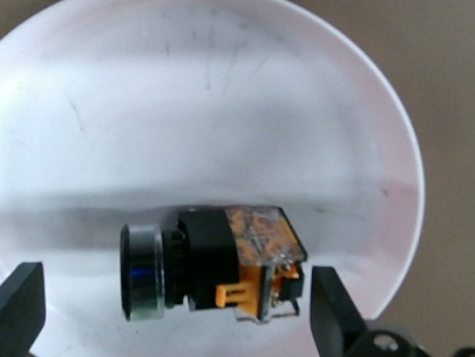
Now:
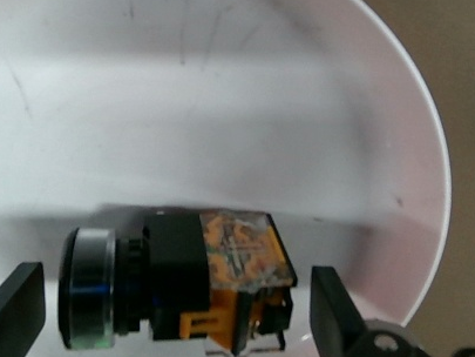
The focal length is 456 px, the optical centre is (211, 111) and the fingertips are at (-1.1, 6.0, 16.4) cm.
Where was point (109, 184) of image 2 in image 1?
[149, 187]
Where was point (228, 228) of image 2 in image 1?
[248, 219]
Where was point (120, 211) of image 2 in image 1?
[158, 210]
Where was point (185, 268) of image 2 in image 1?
[218, 251]
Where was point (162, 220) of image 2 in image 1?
[195, 215]
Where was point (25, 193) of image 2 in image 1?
[78, 197]
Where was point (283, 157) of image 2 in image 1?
[289, 159]
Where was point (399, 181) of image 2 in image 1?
[383, 176]
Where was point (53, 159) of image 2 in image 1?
[102, 168]
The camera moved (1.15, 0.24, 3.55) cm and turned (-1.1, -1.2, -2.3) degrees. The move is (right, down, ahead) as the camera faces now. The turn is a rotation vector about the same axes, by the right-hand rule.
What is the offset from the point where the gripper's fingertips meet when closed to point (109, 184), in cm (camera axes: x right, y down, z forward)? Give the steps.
Match in image 1: (149, 187)
Lens distortion: small
Without the rotation = (149, 187) rotated by (1.1, 1.2, 2.3) degrees = (156, 176)
Parallax in x = 156 − 109 = 47 px
Pixels from centre = 156 − 211 = -55 px
Depth = (focal length × move right − pixels from centre × move ahead) / parallax = (456 × 1.15 − (-55) × 3.55) / 47 = (524.4 − (-195.25)) / 47 = 719.65 / 47 = 15.3 cm
Right of the camera = (x − centre x) × depth / focal length = (109 − 211) × 15.3 / 456 = -3.4 cm
Down from the camera = (y − centre y) × depth / focal length = (184 − 111) × 15.3 / 456 = 2.4 cm
Offset = (right, down, depth) − fingertips = (-3.4, 2.4, 15.3) − (-1.1, 6.0, 16.4) = (-2.3, -3.6, -1.1) cm
If I closed now, would that point be between the fingertips? no
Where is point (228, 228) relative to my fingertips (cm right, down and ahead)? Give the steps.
Match in image 1: (248, 219)
Lens distortion: small
Without the rotation = (248, 219) rotated by (1.1, 1.2, 2.3) degrees = (253, 212)
Parallax in x = 253 − 228 = 25 px
Pixels from centre = 253 − 211 = 42 px
Depth = (focal length × move right − pixels from centre × move ahead) / parallax = (456 × 1.15 − 42 × 3.55) / 25 = (524.4 − 149.1) / 25 = 375.3 / 25 = 15.0 cm
Right of the camera = (x − centre x) × depth / focal length = (228 − 211) × 15.0 / 456 = 0.6 cm
Down from the camera = (y − centre y) × depth / focal length = (228 − 111) × 15.0 / 456 = 3.8 cm
Offset = (right, down, depth) − fingertips = (0.6, 3.8, 15.0) − (-1.1, 6.0, 16.4) = (1.7, -2.2, -1.4) cm
If I closed now, would that point be between the fingertips? no
